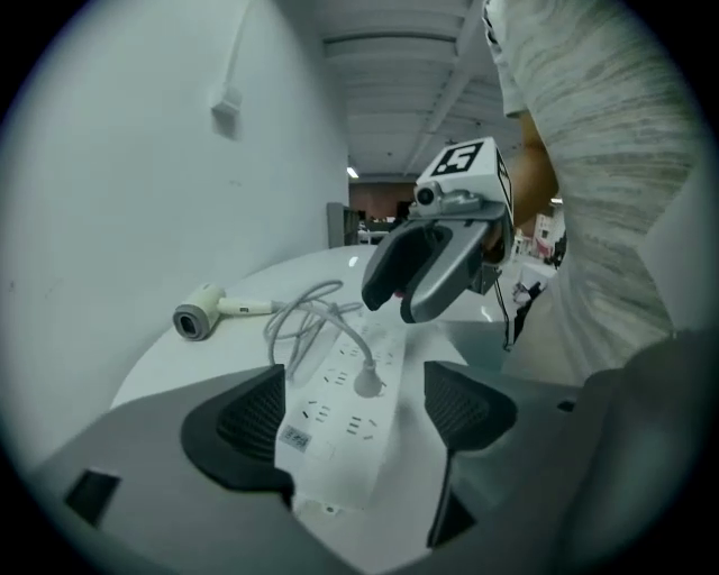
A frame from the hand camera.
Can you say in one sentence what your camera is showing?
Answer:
Two grippers are over a white table holding a power strip with a plug in it and a hair dryer with a coiled cord, beside a pale wall and a person in a patterned top.
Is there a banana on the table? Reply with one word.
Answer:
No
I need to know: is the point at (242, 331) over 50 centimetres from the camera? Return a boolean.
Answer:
false
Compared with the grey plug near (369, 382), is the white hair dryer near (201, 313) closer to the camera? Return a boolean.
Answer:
false
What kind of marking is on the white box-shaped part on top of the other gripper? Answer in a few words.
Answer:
A black-and-white square marker
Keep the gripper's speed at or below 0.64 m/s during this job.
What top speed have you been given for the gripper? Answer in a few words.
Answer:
0.64 m/s
